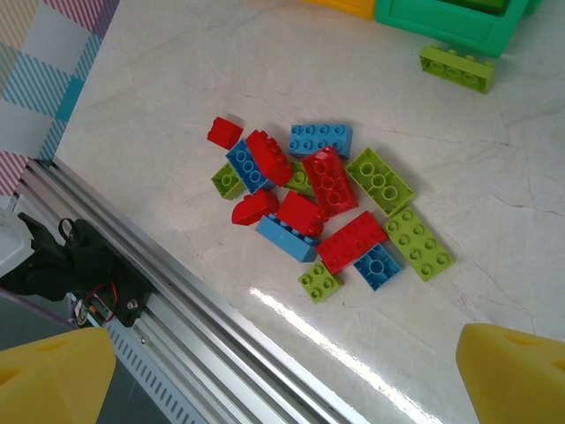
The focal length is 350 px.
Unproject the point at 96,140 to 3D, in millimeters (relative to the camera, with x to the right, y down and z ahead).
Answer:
(-298, -120, 566)

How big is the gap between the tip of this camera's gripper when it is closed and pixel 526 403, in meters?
0.054

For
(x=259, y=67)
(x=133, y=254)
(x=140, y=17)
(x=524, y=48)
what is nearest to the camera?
(x=524, y=48)

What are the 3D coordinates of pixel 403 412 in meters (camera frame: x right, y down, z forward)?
(0.113, 0.180, 0.311)

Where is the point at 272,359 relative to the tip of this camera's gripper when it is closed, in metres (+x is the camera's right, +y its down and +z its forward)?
(-0.008, 0.126, 0.287)

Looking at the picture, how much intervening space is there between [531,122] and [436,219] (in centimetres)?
11.1

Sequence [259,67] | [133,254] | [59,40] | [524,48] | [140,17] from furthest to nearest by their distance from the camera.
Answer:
[59,40], [140,17], [133,254], [259,67], [524,48]

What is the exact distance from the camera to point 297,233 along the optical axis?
0.350 metres

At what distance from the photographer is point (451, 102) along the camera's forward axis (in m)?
0.322

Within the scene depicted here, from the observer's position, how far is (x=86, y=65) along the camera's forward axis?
0.655 meters

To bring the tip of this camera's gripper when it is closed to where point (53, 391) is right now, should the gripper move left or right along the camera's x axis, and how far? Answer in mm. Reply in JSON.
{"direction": "left", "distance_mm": 48}

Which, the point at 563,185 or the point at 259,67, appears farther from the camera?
the point at 259,67

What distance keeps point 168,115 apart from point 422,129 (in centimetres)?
34.4

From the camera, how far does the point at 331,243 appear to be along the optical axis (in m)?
0.340

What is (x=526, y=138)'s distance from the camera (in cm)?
29.2

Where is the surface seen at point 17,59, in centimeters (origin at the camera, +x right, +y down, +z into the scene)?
(-43.2, -25.4, 56.9)

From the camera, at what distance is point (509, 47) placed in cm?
30.5

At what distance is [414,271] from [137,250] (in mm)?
374

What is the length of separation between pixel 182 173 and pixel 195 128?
63 mm

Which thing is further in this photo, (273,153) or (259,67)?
(259,67)

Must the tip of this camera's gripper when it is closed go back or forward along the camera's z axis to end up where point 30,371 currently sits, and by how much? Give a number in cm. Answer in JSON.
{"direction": "back", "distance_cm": 2.6}

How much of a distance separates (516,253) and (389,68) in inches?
8.32

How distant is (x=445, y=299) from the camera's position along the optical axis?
1.003 ft

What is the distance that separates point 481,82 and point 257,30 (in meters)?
0.274

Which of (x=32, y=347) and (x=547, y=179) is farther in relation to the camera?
(x=547, y=179)

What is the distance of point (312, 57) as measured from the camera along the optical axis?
1.304 feet

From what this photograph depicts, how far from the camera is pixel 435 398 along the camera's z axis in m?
0.300
